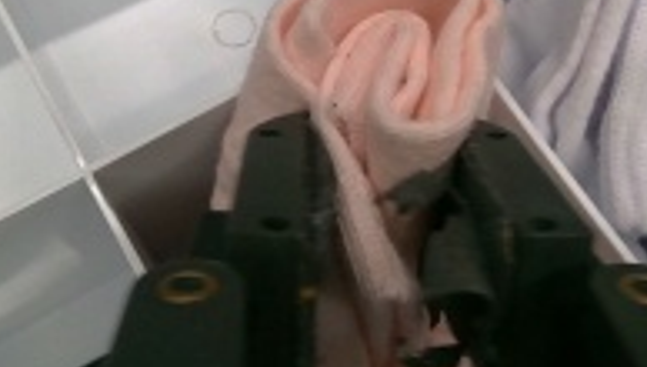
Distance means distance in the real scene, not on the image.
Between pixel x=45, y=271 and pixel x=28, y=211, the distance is 0.03 m.
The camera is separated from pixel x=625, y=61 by 0.11 m.
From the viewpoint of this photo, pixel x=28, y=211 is 0.11 m away.
